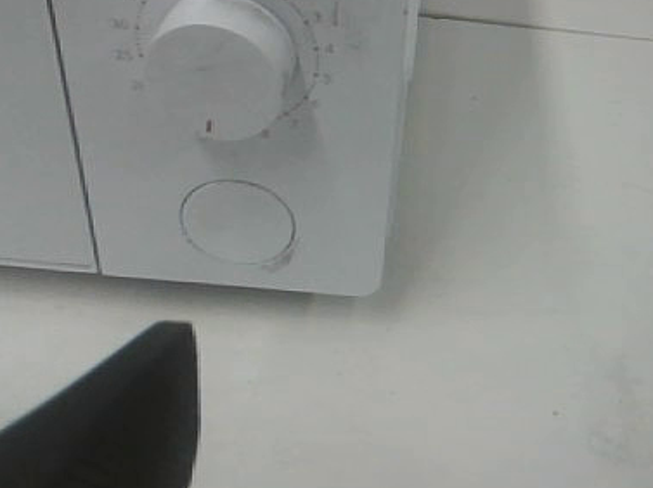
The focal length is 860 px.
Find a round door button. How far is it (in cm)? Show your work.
Pixel: (236, 222)
Edge pixels: (180, 214), (293, 230)
Size in pixels = sqrt((293 - 180)^2 + (230 - 214)^2) = 114 px
True size: about 3.5 cm
Depth = focal length * true size / size in pixels = 860 * 3.5 / 114 = 26.4 cm
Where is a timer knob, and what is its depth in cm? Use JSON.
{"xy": [219, 66], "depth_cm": 22.2}
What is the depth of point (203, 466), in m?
0.252
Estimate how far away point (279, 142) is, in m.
0.254
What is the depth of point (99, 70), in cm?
24.1
